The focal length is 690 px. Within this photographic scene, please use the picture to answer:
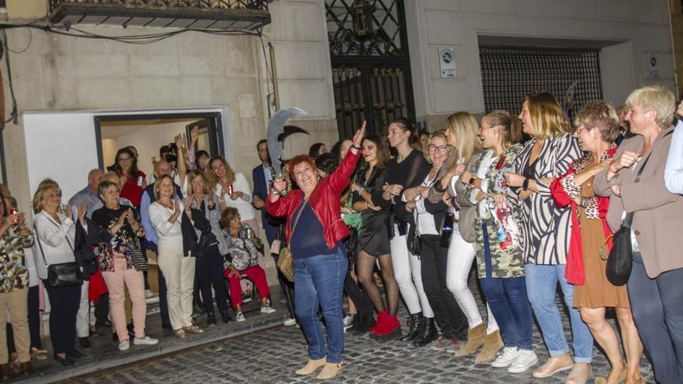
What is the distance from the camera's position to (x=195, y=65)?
11.5m

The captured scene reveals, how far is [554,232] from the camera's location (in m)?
4.96

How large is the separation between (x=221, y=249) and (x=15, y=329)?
2716mm

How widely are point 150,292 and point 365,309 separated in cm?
468

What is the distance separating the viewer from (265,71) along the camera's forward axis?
39.5 ft

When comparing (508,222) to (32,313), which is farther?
(32,313)

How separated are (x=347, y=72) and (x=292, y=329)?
20.5 feet

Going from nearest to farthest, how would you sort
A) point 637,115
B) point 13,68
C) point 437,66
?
point 637,115 < point 13,68 < point 437,66

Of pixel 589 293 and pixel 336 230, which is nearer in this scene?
pixel 589 293

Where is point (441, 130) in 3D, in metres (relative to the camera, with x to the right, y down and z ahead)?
(0.99, -0.60, 6.75)

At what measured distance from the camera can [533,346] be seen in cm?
612

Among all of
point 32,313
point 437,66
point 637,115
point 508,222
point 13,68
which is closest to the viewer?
point 637,115

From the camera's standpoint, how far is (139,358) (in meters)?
7.86

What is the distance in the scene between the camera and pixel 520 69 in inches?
618

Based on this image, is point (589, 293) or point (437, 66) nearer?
point (589, 293)

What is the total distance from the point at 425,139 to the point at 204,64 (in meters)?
4.48

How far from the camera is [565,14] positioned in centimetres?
1551

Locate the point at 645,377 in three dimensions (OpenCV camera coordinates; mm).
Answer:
(2194, 1343, 4975)

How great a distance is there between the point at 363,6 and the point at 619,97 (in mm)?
7447

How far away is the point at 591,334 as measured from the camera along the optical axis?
5.08 m

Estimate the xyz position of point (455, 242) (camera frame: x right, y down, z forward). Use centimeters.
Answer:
(101, 45, 608)

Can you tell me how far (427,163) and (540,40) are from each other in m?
9.63

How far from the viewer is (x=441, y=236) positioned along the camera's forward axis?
6400 millimetres
